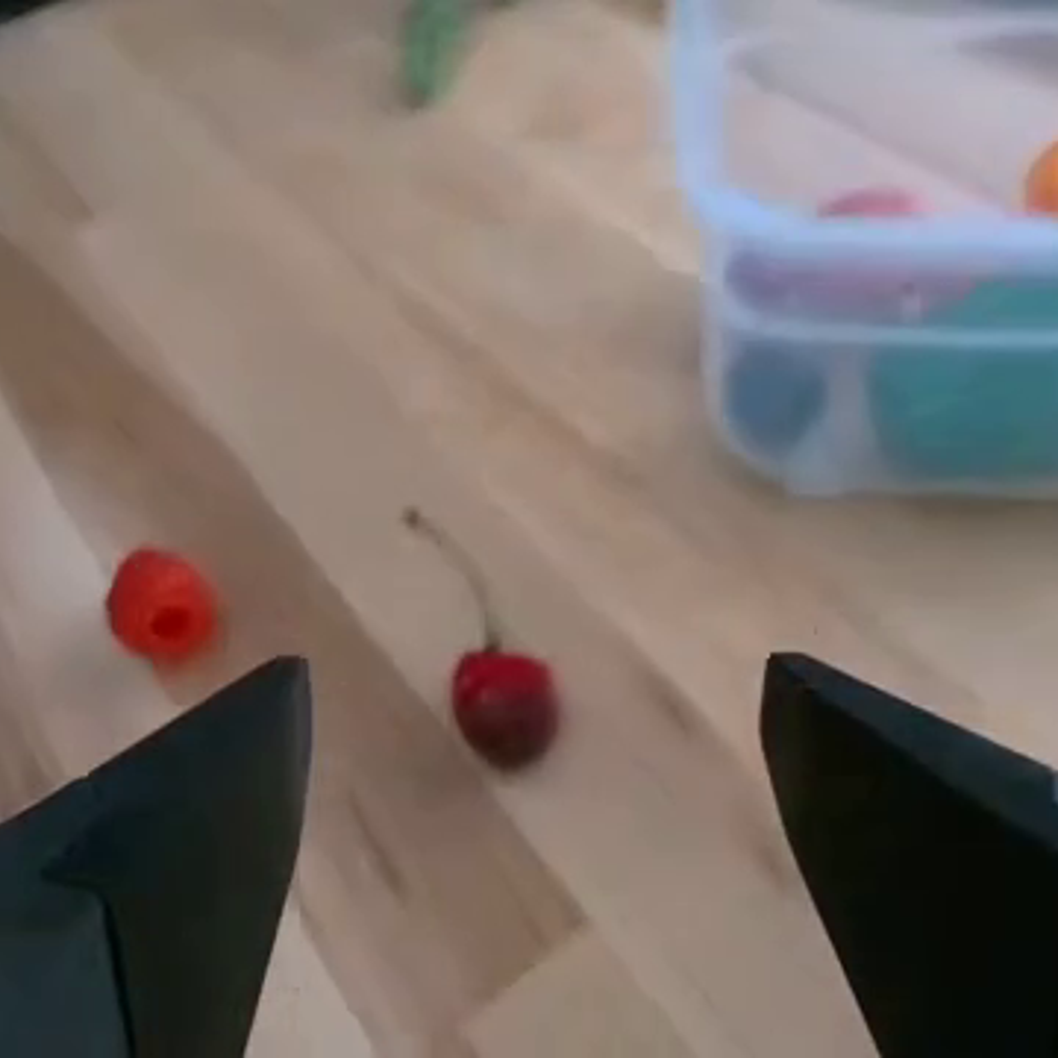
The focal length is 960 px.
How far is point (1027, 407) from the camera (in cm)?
18.4
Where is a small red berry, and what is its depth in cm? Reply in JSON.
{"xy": [163, 606], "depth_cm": 20.4}
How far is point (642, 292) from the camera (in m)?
0.272
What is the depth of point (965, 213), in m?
0.277
